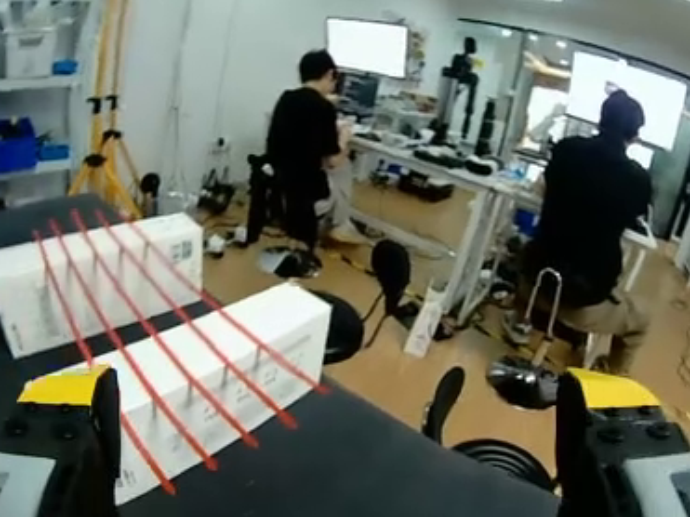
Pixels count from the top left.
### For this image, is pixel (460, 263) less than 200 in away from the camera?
yep

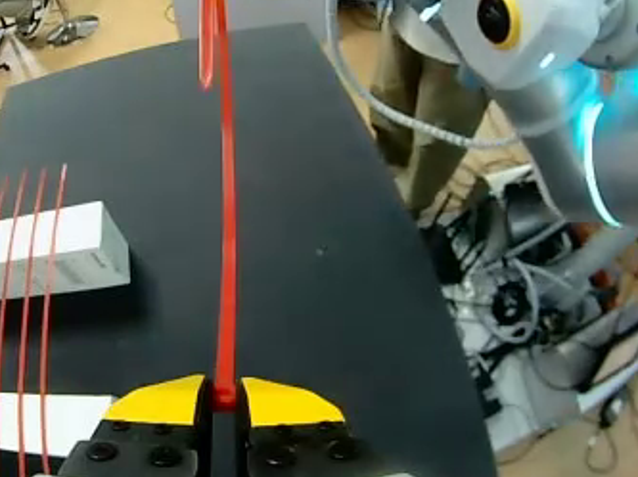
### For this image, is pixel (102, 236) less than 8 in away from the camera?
nope

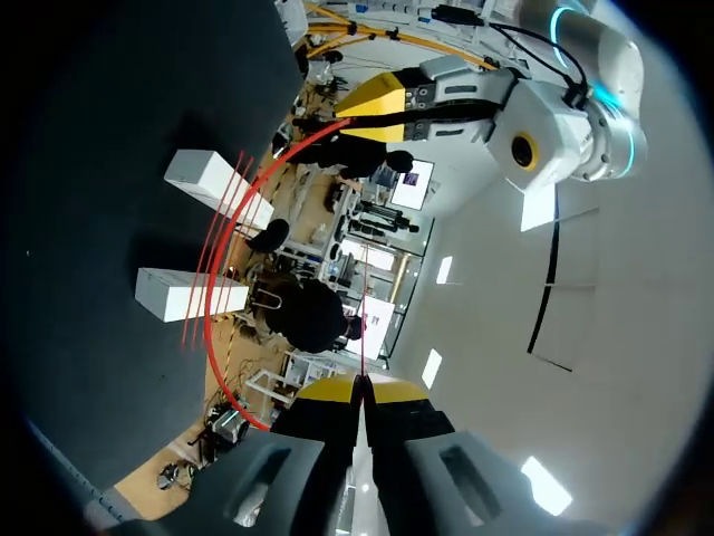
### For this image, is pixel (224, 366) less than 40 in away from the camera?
nope

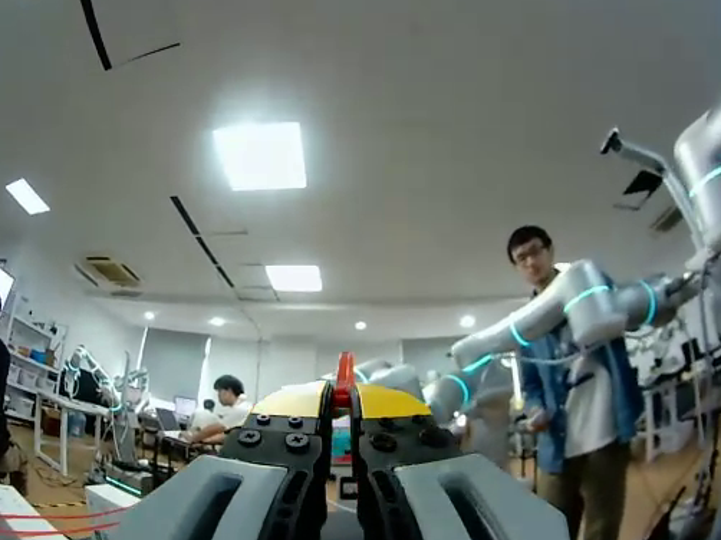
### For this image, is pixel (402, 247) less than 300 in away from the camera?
yep

